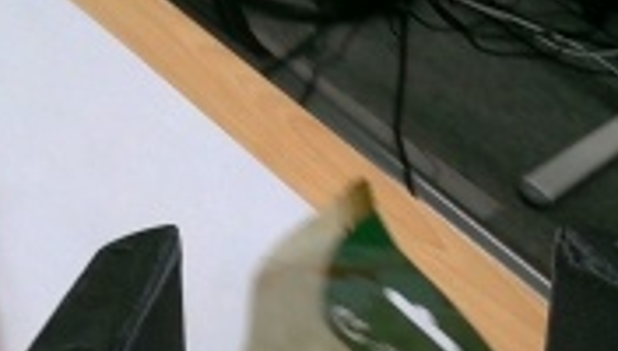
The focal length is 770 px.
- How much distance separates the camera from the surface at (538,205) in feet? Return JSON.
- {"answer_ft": 5}
